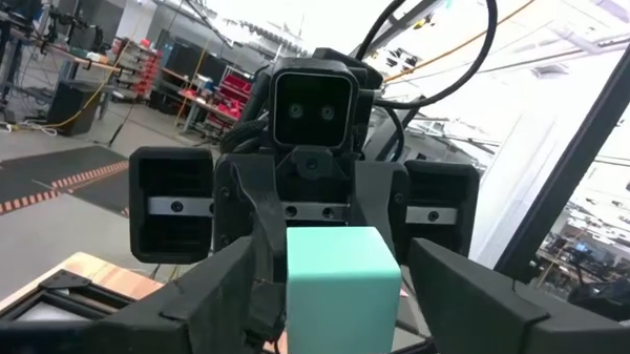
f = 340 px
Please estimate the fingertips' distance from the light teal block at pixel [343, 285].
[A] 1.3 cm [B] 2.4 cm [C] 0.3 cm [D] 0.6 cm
[B] 2.4 cm
